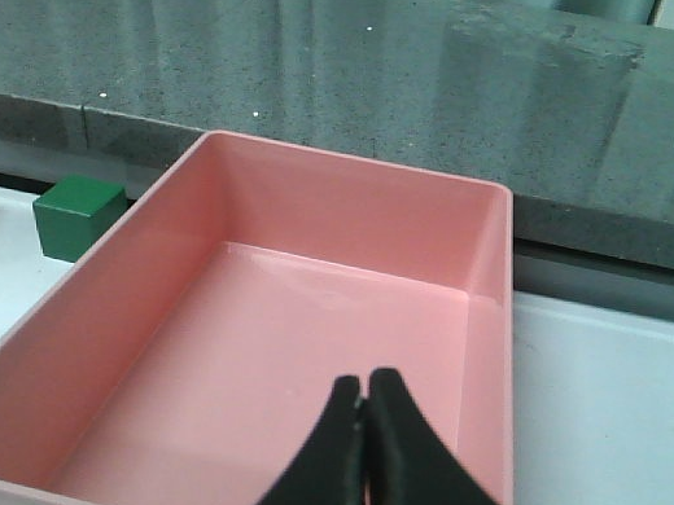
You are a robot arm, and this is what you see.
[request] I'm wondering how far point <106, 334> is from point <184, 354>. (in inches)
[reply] The distance is about 2.5 inches.
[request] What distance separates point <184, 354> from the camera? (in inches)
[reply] It's 17.4 inches away.
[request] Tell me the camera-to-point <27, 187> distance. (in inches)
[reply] 23.4 inches or so.
